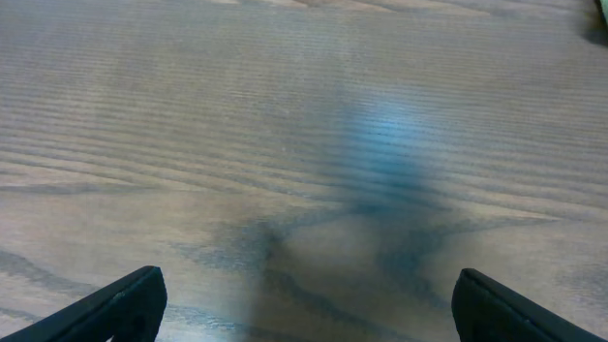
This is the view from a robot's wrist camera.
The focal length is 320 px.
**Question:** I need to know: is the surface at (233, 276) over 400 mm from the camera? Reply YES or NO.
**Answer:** NO.

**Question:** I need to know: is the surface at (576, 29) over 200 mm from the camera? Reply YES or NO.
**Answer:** YES.

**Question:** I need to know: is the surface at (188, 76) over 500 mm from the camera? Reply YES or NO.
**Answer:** NO.

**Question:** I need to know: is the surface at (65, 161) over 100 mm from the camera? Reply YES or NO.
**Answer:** YES.

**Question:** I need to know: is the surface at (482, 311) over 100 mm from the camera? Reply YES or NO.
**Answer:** NO.

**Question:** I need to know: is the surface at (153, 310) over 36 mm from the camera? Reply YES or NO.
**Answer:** YES.

